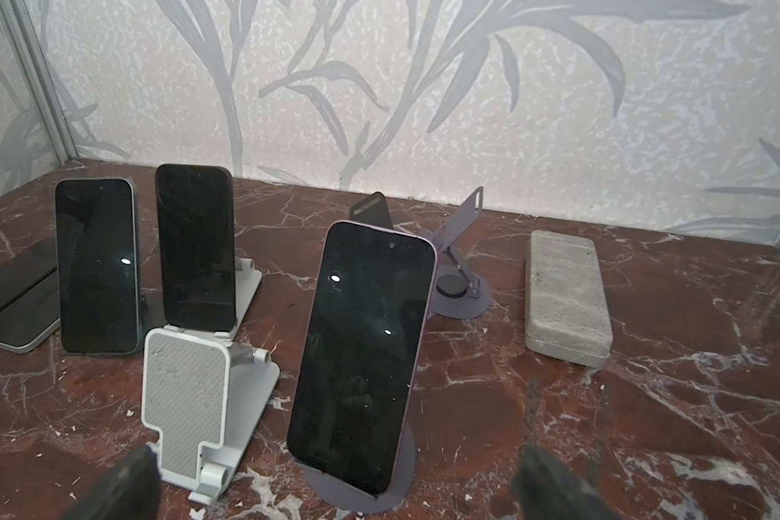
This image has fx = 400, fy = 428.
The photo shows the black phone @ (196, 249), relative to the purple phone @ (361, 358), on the left.
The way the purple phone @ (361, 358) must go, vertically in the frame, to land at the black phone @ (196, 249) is up.
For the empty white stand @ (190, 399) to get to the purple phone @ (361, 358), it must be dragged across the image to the right.
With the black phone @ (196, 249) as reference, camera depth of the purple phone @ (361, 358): closer.
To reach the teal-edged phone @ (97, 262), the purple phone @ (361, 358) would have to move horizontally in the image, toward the left.
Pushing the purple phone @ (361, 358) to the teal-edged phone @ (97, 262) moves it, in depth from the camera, farther
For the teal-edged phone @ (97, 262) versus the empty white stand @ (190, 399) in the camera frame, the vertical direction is up.
